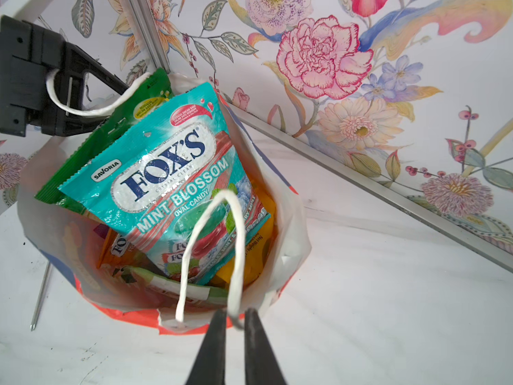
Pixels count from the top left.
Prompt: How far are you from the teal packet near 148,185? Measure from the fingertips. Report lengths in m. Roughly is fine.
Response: Something like 0.13 m.

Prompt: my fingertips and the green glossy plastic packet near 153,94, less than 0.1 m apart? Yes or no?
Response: no

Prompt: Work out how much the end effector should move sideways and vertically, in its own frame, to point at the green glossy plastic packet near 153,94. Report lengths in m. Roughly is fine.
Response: Go 0.07 m to the left and 0.07 m up.

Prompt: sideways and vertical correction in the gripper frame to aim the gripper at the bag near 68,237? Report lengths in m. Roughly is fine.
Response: To line the gripper up with the bag near 68,237 in its own frame, it should move 0.14 m to the left and 0.04 m down.

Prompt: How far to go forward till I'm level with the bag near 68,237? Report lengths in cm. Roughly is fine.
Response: It's 10 cm.

